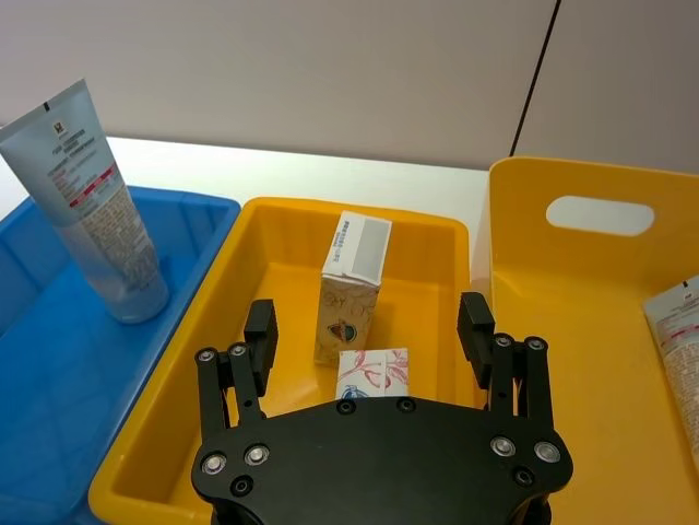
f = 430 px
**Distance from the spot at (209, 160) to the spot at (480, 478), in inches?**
About 18.7 inches.

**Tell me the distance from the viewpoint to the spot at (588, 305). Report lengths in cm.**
That's 36.5 centimetres.

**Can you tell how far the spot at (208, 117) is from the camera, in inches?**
I'd say 19.6 inches.

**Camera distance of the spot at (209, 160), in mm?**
Maybe 497 millimetres.

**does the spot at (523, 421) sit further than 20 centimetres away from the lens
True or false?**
False.

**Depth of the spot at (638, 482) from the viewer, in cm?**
Close to 27.3 centimetres.

